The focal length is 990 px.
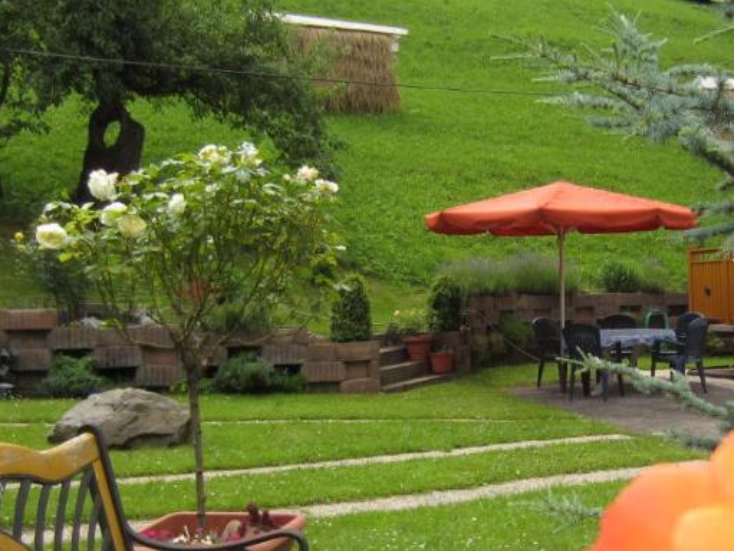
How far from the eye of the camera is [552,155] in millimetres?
25777

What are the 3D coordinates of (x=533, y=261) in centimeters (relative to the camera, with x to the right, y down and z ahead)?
(282, -23, 1658)

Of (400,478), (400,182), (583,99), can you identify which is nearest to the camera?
(583,99)

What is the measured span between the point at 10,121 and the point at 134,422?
11844 millimetres

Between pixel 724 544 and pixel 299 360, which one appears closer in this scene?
pixel 724 544

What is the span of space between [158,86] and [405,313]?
6.74m

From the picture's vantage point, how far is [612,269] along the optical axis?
17.9 metres

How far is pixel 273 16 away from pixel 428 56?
13.2 m

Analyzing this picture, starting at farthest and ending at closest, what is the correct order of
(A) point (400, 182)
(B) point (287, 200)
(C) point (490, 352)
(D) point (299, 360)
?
1. (A) point (400, 182)
2. (C) point (490, 352)
3. (D) point (299, 360)
4. (B) point (287, 200)

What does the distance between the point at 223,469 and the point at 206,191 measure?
4577 millimetres

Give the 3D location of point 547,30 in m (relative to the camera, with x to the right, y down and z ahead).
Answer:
(6.22, -8.42, 33.60)

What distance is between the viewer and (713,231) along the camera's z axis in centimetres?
316

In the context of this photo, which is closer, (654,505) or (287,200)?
(654,505)

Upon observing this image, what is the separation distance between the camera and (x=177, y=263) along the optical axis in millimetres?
5086

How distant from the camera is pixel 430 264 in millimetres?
20048

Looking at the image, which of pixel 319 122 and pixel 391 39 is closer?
pixel 319 122

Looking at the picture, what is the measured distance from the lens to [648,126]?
9.29 feet

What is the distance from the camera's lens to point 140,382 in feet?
44.0

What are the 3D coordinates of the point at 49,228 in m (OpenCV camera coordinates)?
(-1.43, -0.21, 4.75)

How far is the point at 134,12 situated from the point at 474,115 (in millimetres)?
12214

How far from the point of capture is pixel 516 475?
8.26 m

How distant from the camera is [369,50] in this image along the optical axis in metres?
27.1

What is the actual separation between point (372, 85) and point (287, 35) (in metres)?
7.85
